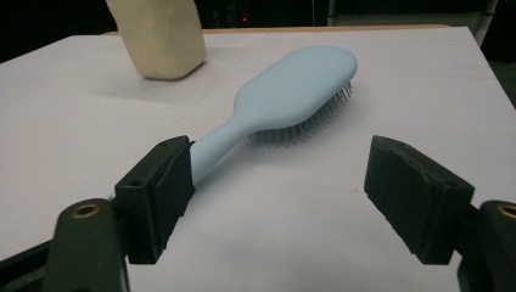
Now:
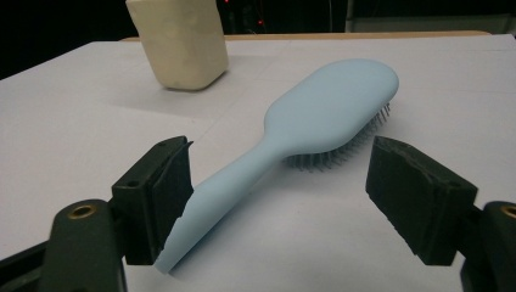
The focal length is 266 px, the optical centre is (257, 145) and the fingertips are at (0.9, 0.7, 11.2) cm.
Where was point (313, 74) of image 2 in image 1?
[280, 59]
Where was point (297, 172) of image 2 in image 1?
[265, 148]
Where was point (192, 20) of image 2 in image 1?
[169, 10]
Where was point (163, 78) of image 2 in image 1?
[142, 68]
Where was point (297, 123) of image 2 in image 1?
[262, 102]
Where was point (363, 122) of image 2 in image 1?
[323, 100]
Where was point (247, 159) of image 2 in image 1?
[216, 134]
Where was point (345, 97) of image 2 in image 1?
[306, 78]
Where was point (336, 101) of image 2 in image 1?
[298, 82]
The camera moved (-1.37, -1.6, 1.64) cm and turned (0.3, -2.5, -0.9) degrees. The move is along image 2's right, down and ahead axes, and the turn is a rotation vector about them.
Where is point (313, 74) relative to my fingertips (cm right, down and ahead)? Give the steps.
In image 1: (280, 59)
Lens distortion: small
Corrected for the turn = (280, 59) rotated by (-0.3, 2.5, 0.9) degrees = (293, 61)
Disparity in x = 293 − 313 = -20 px
Pixels from centre = 293 − 257 = 36 px
Depth = (focal length × move right − pixels from centre × move ahead) ÷ disparity = (266 × (-1.37) − 36 × 1.64) ÷ (-20) = (-364.42 − 59.04) ÷ (-20) = -423.46 ÷ (-20) = 21.2 cm
Right of the camera = (x − centre x) × depth ÷ focal length = (313 − 257) × 21.2 ÷ 266 = 4.5 cm
Down from the camera = (y − centre y) × depth ÷ focal length = (74 − 145) × 21.2 ÷ 266 = -5.7 cm
From the fingertips = (right, down, depth) − fingertips = (4.5, -5.7, 21.2) − (0.9, 0.7, 11.2) = (3.6, -6.4, 10.0) cm
Would the fingertips close on that exact spot? no
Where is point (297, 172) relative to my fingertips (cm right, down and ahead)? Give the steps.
In image 1: (265, 148)
Lens distortion: small
Corrected for the turn = (265, 148) rotated by (-0.3, 2.5, 0.9) degrees = (277, 150)
Disparity in y = 150 − 172 = -22 px
Pixels from centre = 150 − 145 = 5 px
Depth = (focal length × move down − pixels from centre × move ahead) ÷ disparity = (266 × (-1.6) − 5 × 1.64) ÷ (-22) = (-425.6 − 8.2) ÷ (-22) = -433.8 ÷ (-22) = 19.7 cm
Right of the camera = (x − centre x) × depth ÷ focal length = (297 − 257) × 19.7 ÷ 266 = 3.0 cm
Down from the camera = (y − centre y) × depth ÷ focal length = (172 − 145) × 19.7 ÷ 266 = 2.0 cm
From the fingertips = (right, down, depth) − fingertips = (3.0, 2.0, 19.7) − (0.9, 0.7, 11.2) = (2.1, 1.3, 8.5) cm
Would the fingertips close on that exact spot? no
